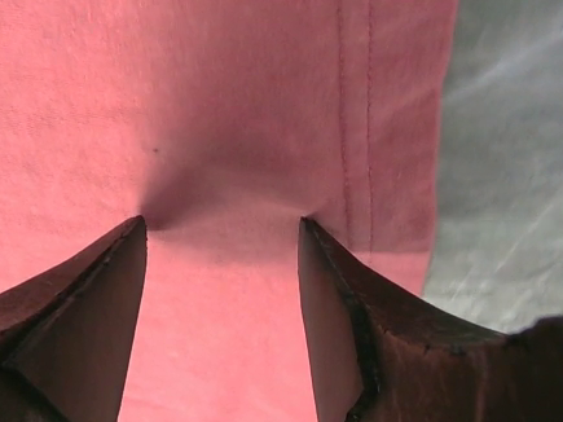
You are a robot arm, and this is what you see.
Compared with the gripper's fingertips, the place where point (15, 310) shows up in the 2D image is lower.
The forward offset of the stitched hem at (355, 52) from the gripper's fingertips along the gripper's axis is 1 cm.
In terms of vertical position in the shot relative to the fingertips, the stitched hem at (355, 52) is further up.
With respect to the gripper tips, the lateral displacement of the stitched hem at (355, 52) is 3 cm to the right.
